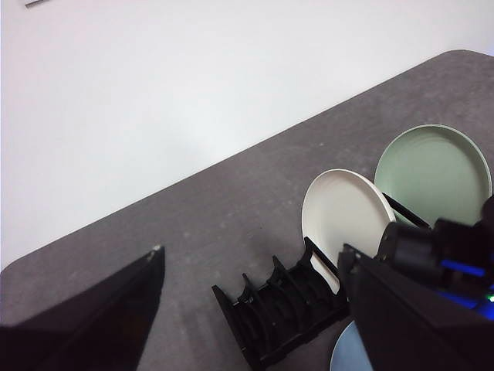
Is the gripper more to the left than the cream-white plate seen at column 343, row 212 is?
Yes.
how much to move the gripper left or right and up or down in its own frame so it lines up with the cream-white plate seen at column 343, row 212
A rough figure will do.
To center the cream-white plate seen at column 343, row 212 on the tool axis, the gripper moves 0.14 metres right and 0.16 metres down.
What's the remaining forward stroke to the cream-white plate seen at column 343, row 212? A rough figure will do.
Counting only the direction the gripper points, the cream-white plate seen at column 343, row 212 is ahead of the jaw tips by 0.38 metres.
